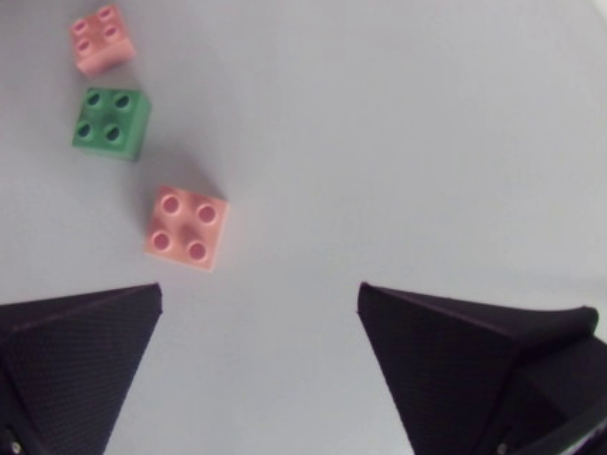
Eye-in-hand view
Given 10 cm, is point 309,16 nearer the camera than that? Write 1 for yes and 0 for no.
0
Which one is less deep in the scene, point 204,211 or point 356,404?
point 204,211
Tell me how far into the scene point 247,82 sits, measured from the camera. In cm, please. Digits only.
15.4
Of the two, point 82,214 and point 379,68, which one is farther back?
point 379,68
